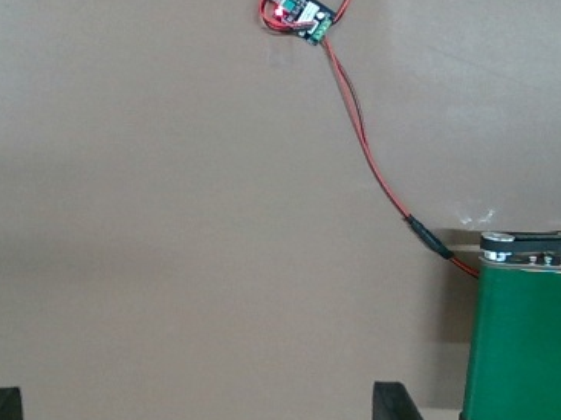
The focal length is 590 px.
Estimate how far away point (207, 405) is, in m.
0.605
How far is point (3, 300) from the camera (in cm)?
58.5
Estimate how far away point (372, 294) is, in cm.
59.1
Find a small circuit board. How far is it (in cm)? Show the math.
Pixel: (297, 8)
Endpoints: (282, 0), (326, 31)
Size in the image = sqrt((326 - 282)**2 + (31 - 0)**2) = 54 px
Physical size ~ 4.9 cm
Depth = focal length * physical size / size in the image = 590 * 4.9 / 54 = 53.5 cm
